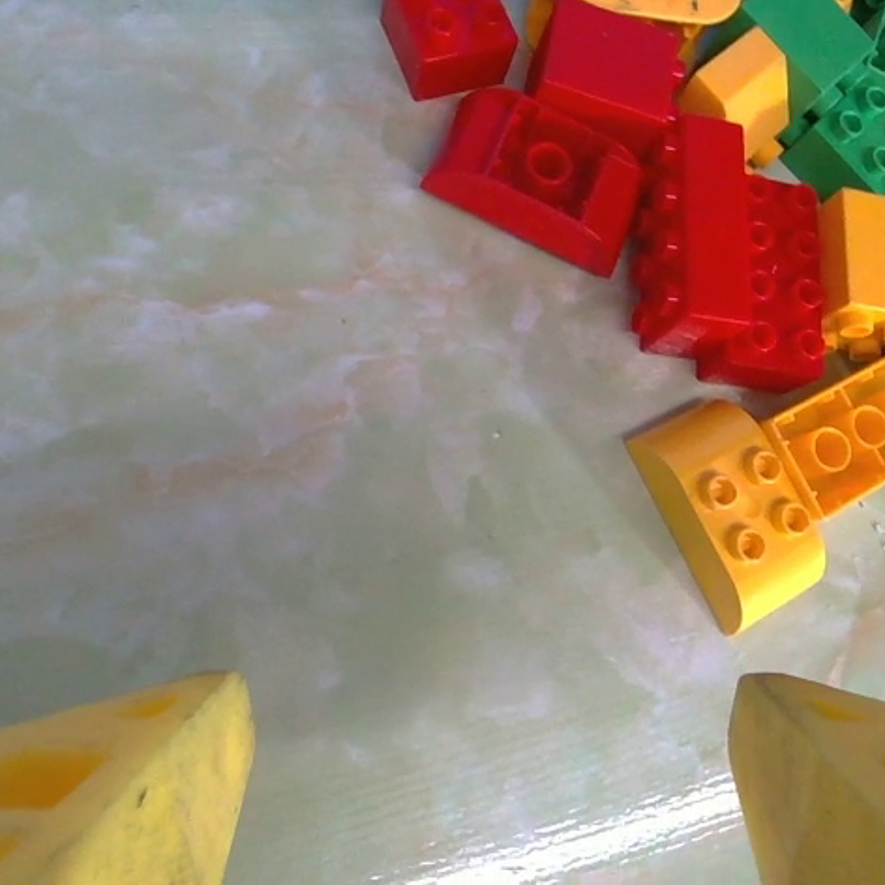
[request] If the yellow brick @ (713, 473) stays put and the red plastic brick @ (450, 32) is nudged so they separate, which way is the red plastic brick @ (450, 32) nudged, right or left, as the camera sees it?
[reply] Left.
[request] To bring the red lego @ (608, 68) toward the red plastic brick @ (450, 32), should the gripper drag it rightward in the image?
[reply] No.
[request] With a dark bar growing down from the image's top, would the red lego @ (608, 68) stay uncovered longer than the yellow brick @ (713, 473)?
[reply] No.
